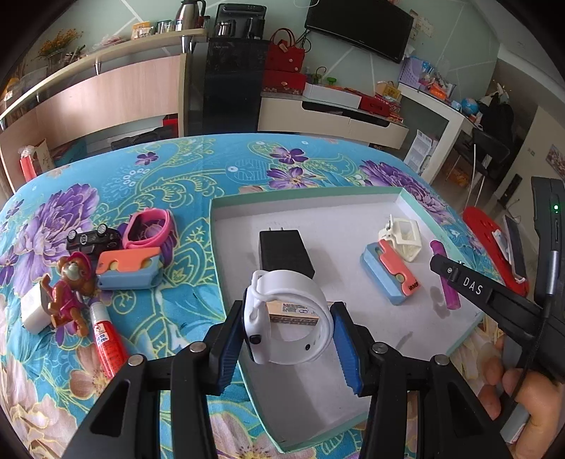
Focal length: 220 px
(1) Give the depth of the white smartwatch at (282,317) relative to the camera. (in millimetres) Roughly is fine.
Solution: The depth is 162 mm.
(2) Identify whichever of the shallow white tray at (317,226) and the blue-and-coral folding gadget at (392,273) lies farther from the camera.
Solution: The farther one is the shallow white tray.
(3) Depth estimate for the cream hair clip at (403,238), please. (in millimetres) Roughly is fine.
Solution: Depth: 231 mm.
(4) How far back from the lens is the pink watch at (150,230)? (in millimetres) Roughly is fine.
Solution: About 210 mm from the camera.
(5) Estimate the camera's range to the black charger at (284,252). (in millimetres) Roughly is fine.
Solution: It's 181 mm away.
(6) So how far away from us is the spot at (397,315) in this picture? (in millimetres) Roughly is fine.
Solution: Looks like 188 mm.
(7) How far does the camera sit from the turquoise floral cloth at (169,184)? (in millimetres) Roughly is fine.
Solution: Close to 257 mm.
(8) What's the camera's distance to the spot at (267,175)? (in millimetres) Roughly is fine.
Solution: Depth: 304 mm.
